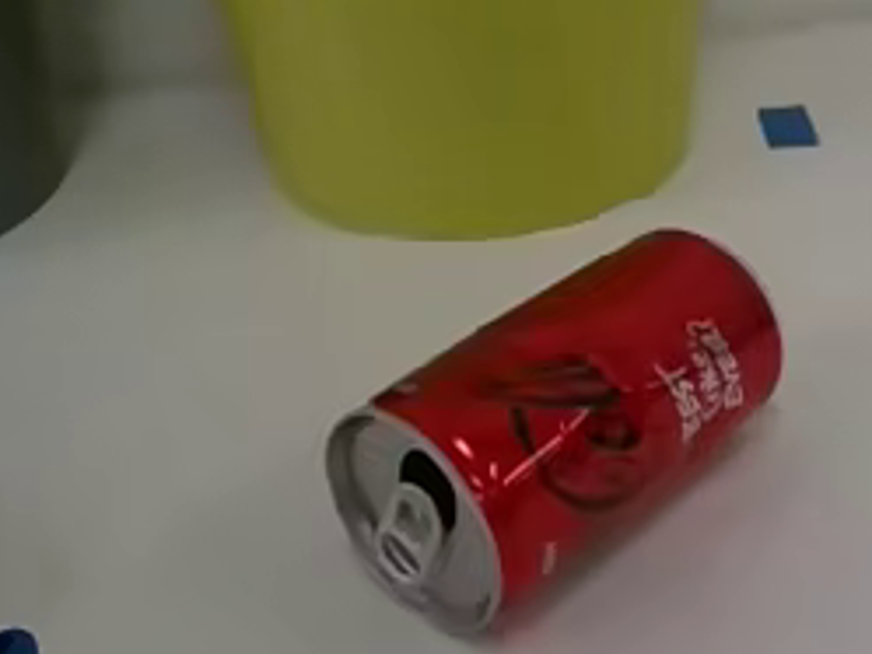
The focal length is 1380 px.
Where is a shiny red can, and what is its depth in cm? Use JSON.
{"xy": [492, 470], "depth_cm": 27.4}
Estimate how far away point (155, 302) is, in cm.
44.2
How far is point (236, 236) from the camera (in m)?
0.48
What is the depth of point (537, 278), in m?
0.44
